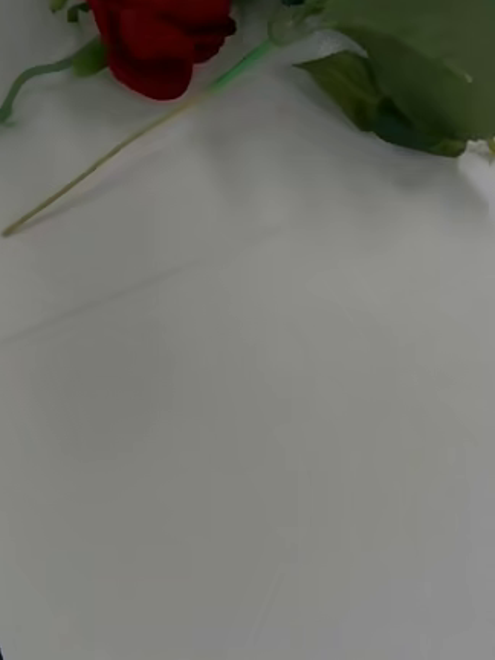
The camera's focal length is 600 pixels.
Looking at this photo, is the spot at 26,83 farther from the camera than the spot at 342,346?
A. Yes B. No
A
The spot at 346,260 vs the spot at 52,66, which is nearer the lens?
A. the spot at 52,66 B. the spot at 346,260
B
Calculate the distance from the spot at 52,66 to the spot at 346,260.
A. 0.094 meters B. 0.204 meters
B
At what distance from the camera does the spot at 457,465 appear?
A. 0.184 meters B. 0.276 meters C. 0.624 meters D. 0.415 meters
B
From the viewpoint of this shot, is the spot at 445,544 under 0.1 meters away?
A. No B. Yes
A
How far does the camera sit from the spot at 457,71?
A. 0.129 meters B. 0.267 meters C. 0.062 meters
B
